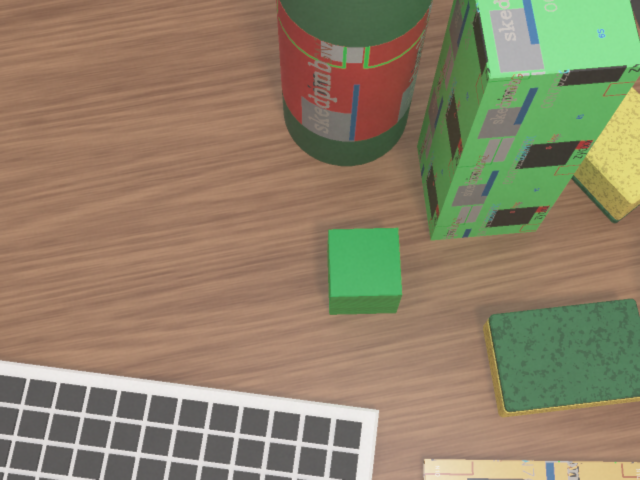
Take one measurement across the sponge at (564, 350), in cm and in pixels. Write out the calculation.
Physical size ≈ 6.2 cm
Opposite edges: (559, 307), (571, 408)
Apparent size = √((571 − 559)² + (408 − 307)²) = 102 px
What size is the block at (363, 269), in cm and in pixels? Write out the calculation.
Physical size ≈ 5.6 cm
Opposite edges: (363, 229), (365, 313)
Apparent size = √((365 − 363)² + (313 − 229)²) = 84 px
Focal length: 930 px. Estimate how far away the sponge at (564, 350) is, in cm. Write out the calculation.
Depth = focal length × physical size / apparent size = 930 × 6.2 / 102 = 56.5 cm
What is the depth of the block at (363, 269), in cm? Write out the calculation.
Depth = focal length × physical size / apparent size = 930 × 5.6 / 84 = 62.0 cm
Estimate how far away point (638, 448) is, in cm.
57.6
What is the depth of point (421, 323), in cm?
60.2
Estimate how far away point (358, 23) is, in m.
0.470
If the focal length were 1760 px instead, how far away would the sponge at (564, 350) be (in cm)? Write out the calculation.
Depth = focal length × physical size / apparent size = 1760 × 6.2 / 102 = 107.0 cm
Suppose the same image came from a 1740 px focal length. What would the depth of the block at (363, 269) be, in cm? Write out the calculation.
Depth = focal length × physical size / apparent size = 1740 × 5.6 / 84 = 116.0 cm
